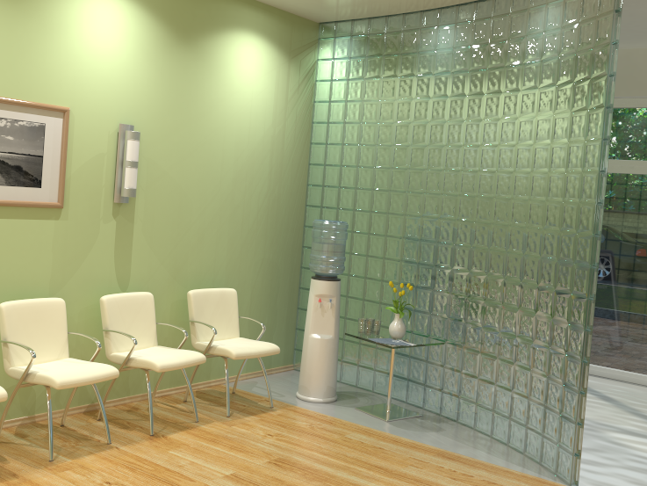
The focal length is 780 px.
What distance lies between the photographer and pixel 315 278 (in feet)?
21.3

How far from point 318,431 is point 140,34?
10.5 feet

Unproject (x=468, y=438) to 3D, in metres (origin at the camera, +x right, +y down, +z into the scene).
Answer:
(1.08, 1.45, 5.80)

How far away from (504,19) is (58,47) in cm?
326

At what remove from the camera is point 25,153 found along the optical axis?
16.9ft

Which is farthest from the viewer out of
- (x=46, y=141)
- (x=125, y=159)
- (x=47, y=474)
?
(x=125, y=159)

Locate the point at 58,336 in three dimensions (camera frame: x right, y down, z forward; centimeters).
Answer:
(-178, 62, 527)

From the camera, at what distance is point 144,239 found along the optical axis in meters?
6.03

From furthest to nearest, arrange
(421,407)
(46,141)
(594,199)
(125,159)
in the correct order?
(421,407)
(125,159)
(46,141)
(594,199)

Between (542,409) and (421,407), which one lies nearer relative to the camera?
(542,409)

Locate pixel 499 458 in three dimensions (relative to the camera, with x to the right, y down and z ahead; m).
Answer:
(1.22, 1.49, 5.41)

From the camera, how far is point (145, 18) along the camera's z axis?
19.1 ft

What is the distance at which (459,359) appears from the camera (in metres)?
6.21

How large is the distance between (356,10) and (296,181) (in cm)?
167

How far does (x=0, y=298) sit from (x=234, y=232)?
7.15ft

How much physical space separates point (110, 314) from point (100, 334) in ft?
0.99

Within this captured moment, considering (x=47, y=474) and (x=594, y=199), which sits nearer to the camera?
(x=47, y=474)

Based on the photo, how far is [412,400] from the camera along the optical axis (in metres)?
6.63

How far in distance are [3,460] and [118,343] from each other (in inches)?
46.5

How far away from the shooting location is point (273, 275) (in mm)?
7260

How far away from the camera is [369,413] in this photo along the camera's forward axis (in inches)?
246

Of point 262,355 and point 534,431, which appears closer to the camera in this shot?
point 534,431

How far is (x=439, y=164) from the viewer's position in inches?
254
